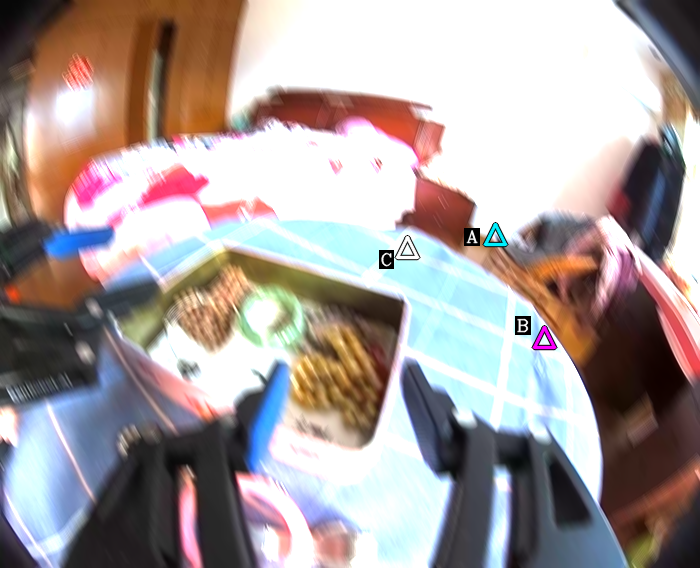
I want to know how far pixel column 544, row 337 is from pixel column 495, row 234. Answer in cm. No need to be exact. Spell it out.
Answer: two hundred eighteen centimetres
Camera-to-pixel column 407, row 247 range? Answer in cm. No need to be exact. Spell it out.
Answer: thirty-nine centimetres
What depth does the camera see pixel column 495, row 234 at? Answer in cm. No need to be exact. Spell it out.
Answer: two hundred four centimetres
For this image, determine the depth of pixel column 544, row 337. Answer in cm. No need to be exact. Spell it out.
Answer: twenty-seven centimetres
